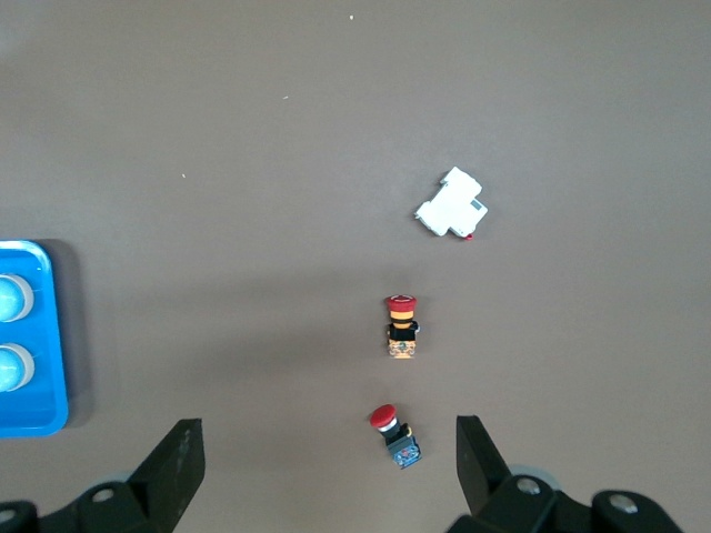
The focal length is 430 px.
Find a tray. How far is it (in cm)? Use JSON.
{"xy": [33, 411], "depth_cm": 59.4}
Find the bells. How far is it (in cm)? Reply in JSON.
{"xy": [10, 298], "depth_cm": 54.9}
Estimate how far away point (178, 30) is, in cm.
54.1
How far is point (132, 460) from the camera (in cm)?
60.5
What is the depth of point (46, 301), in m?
0.55
